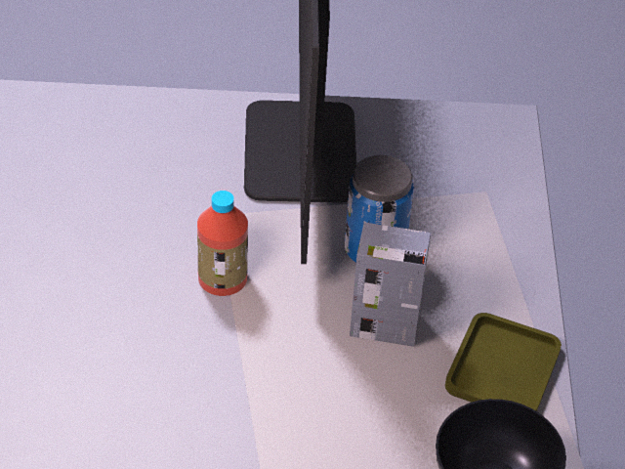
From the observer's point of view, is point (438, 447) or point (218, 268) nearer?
point (438, 447)

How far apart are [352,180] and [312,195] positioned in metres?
0.161

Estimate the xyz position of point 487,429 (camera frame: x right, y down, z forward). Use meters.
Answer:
(0.223, 0.248, 1.912)

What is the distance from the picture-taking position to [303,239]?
2.002 m

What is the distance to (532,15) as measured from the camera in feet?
12.231

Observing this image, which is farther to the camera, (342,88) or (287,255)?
(342,88)

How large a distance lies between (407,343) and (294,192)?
0.322m

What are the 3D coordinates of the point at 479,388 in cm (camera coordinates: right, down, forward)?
(22.1, 20.4, 198.8)

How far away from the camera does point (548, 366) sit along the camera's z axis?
200.6 centimetres

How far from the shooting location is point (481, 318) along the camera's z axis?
2066mm

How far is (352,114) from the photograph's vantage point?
7.712 feet

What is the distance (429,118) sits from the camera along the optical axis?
236.7cm

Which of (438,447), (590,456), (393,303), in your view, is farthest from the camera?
(590,456)

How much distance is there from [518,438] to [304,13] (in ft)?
2.181

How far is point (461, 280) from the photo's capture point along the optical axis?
2126mm

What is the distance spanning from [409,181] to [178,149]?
420 millimetres

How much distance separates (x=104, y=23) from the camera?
363.1cm
